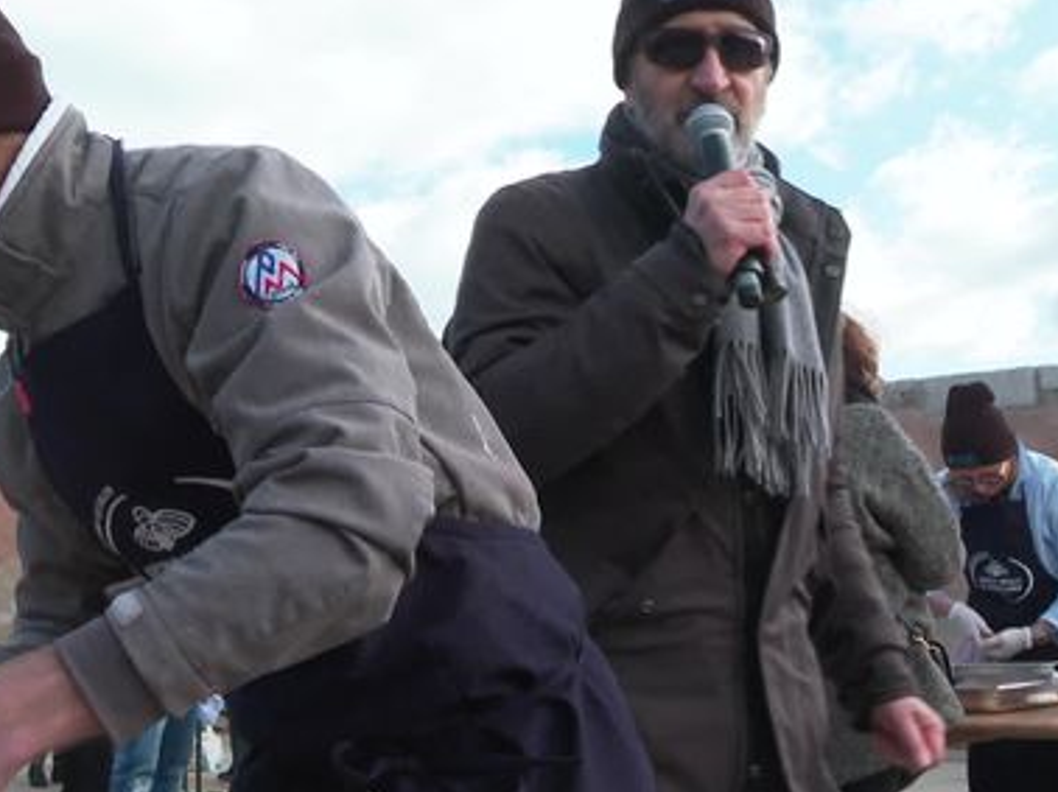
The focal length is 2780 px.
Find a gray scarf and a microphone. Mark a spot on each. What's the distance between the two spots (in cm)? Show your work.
Gray scarf: pixel (754, 345), depth ~ 323.5 cm
Microphone: pixel (712, 163), depth ~ 319.6 cm
Offset across the image ~ 21.3 cm
Depth offset = 323.5 - 319.6 = 3.9 cm
Total distance = sqrt(offset across the image**2 + depth offset**2) = sqrt(21.3**2 + 3.9**2) = 21.7 cm
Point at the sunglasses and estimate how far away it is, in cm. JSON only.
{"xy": [701, 43], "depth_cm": 333.3}
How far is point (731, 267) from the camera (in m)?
3.029
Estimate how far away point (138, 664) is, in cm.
222.3
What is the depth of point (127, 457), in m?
2.513
